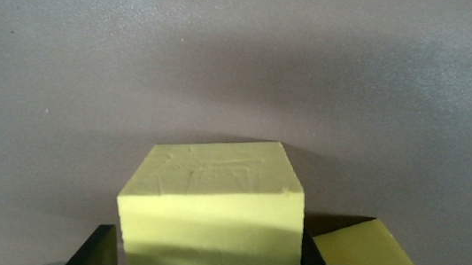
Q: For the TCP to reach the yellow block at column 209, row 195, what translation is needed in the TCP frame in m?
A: 0.005m right, 0.040m up, 0.043m back
